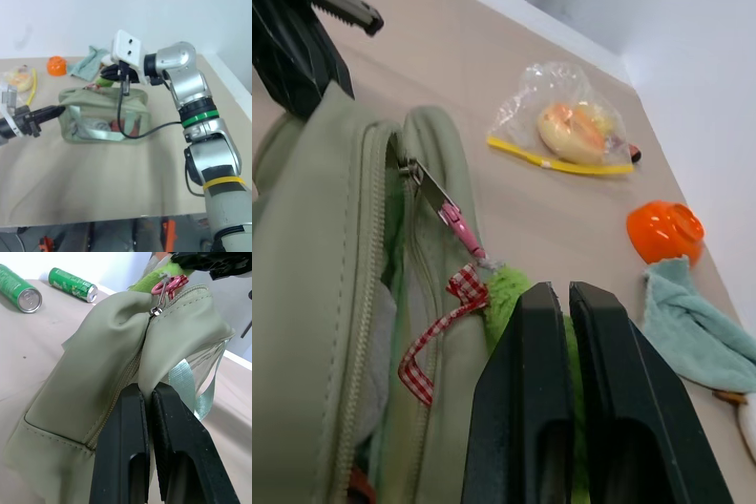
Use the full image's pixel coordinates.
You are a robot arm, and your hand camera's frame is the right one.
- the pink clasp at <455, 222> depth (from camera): 12.8 centimetres
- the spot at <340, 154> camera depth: 11.3 centimetres
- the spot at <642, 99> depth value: 76.2 centimetres
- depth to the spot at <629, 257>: 48.1 centimetres
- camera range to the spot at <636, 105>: 75.4 centimetres
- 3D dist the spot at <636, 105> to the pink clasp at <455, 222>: 72.7 centimetres
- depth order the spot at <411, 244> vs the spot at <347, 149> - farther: The spot at <411, 244>
